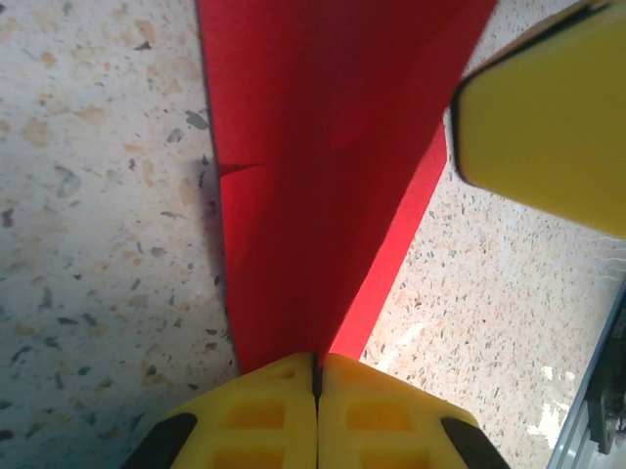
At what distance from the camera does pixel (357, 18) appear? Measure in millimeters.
102 millimeters from the camera.
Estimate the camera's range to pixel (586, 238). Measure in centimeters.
Looks like 28.2 centimeters.
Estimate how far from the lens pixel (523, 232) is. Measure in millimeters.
It's about 199 millimeters away.
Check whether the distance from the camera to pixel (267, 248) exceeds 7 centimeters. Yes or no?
yes
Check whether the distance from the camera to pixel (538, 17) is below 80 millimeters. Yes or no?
no
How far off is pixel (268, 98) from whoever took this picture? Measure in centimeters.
About 8.7 centimeters.
